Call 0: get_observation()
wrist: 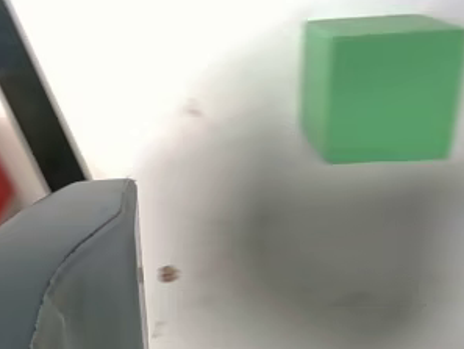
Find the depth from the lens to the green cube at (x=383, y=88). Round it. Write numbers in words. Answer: nineteen centimetres
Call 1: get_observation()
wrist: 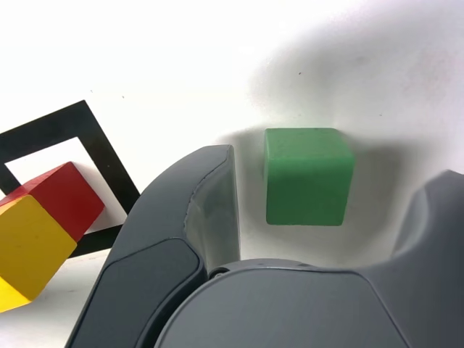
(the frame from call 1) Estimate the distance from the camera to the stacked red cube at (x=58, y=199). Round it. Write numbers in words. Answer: seventeen centimetres
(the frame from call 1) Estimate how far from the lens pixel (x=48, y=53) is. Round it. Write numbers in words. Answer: fifteen centimetres
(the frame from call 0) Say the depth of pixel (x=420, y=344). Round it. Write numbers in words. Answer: twenty-eight centimetres
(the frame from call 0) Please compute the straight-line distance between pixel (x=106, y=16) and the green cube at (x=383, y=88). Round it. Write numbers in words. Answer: ten centimetres
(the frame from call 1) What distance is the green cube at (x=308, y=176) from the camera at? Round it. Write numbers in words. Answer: thirteen centimetres
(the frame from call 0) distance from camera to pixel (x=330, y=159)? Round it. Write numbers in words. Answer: twenty centimetres
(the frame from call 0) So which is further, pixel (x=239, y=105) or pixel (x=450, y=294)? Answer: pixel (x=450, y=294)
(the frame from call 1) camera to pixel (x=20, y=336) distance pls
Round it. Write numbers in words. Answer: twenty-nine centimetres
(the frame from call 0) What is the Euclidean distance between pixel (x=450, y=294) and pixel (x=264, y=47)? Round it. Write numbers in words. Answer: thirteen centimetres
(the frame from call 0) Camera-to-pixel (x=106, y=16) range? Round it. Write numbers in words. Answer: twenty-two centimetres
